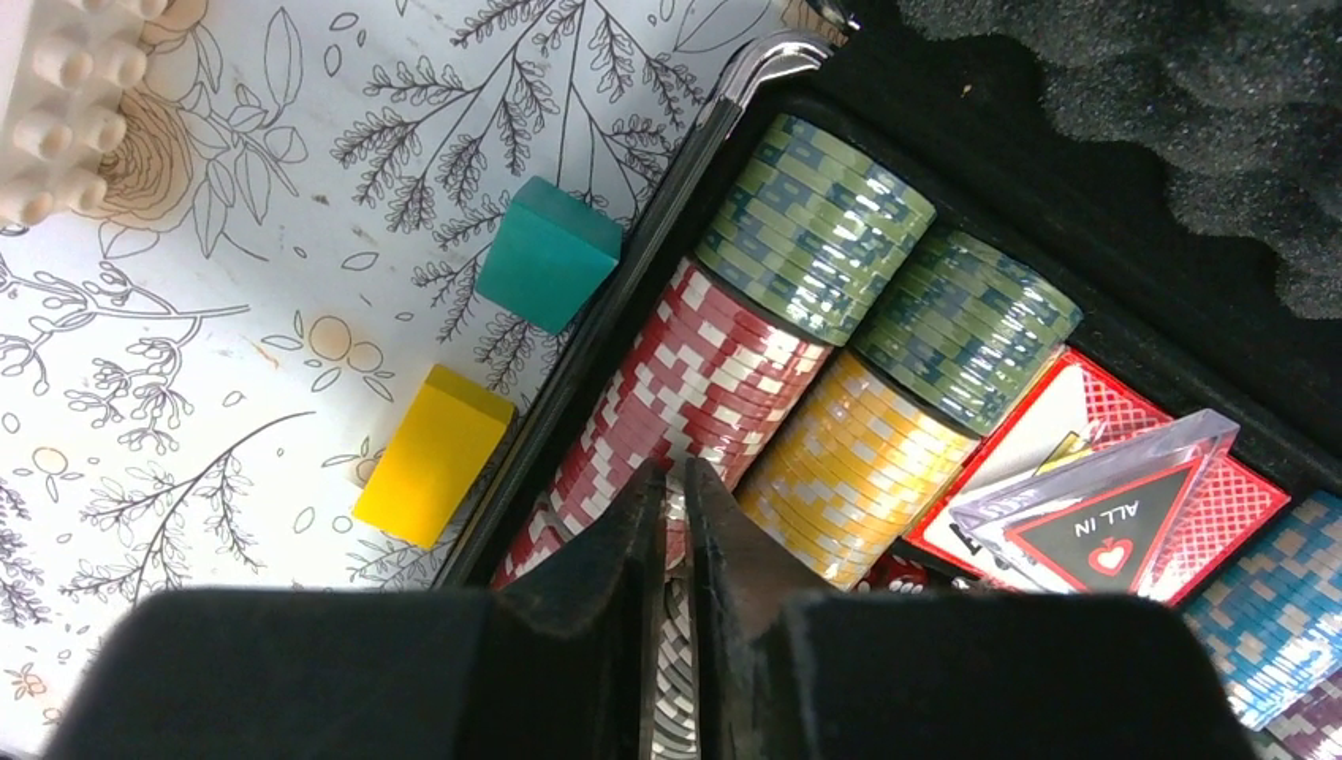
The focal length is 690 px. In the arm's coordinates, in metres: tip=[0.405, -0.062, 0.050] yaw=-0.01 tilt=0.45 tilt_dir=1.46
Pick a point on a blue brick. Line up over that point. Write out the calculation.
Blue brick: at (551, 260)
Spot straight below the gripper: (673, 469)
Offset right in the image: about -0.025 m
Offset up in the image: about 0.043 m
Image right, in the arm's axes = (cos(yaw), sin(yaw)) = (cos(-0.01), sin(-0.01)) = (1.000, -0.010)
Image up, in the arm's axes = (-sin(yaw), cos(yaw)) = (0.010, 1.000)
Move = offset right * image right + offset up * image up = -0.025 * (1.000, -0.010) + 0.043 * (0.010, 1.000) = (-0.025, 0.043) m
New position = tip + move = (0.405, -0.062) + (-0.025, 0.043) = (0.380, -0.019) m
Distance to move = sqrt((-0.025)^2 + 0.043^2) = 0.050 m
Lined up before the move (within 0.02 m)? 0.050 >= 0.02, so no
